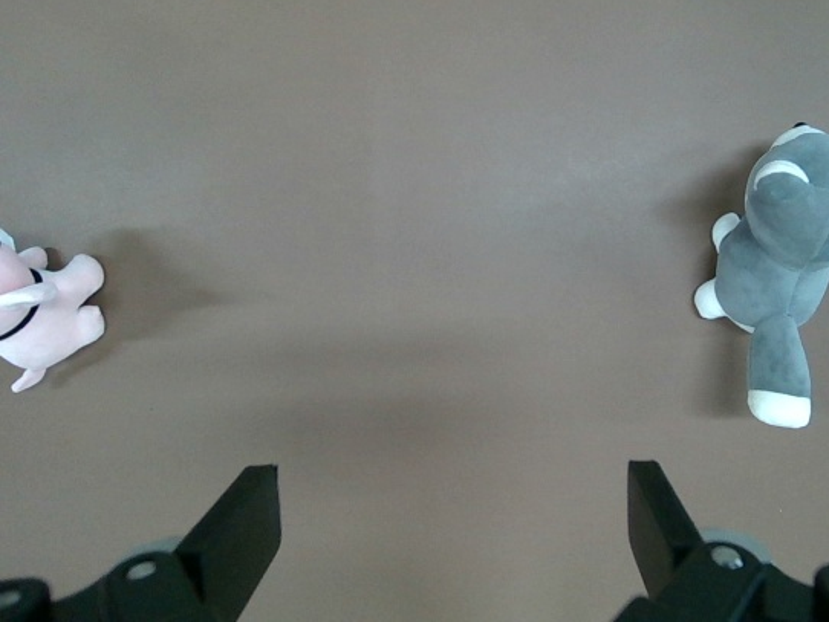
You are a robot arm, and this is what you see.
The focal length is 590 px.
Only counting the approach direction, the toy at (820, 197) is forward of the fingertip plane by 0.317 m.
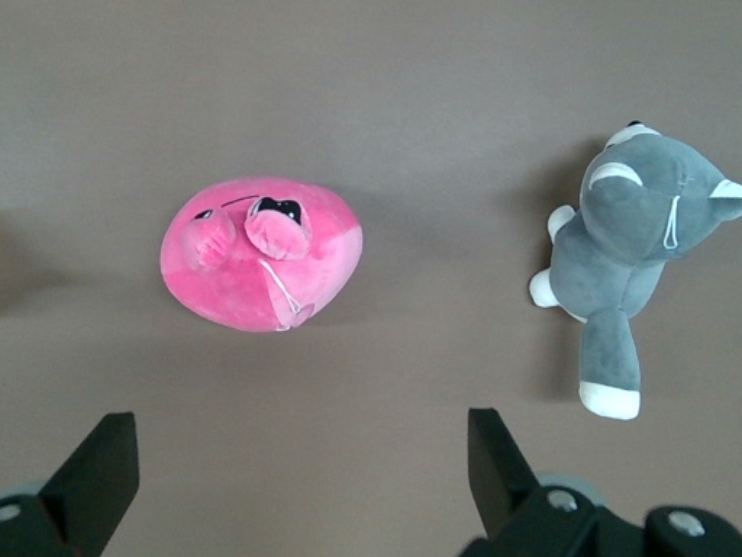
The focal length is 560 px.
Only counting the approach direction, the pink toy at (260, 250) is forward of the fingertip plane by 0.291 m.
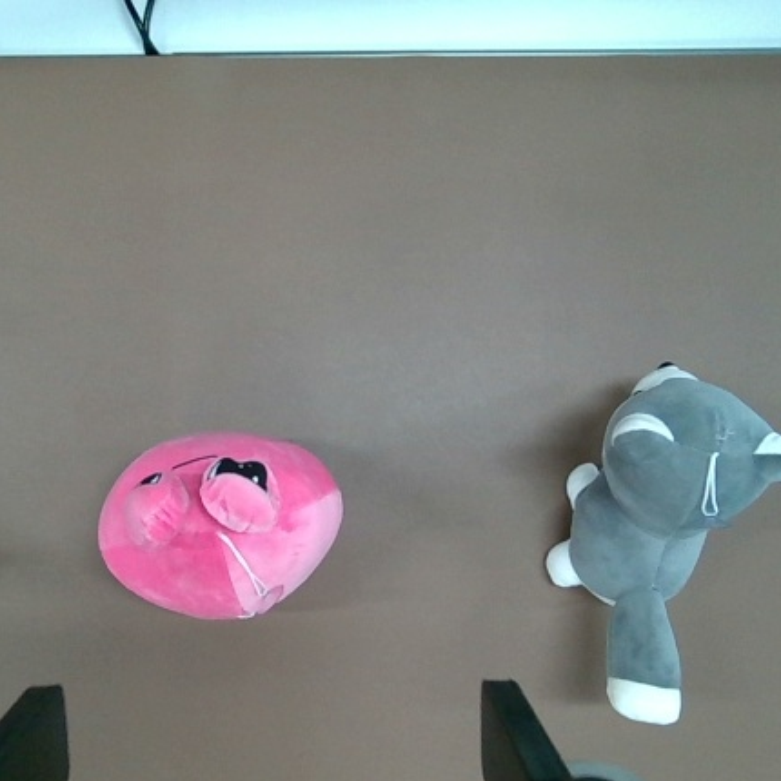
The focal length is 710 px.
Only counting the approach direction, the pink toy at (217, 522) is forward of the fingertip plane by 0.312 m.
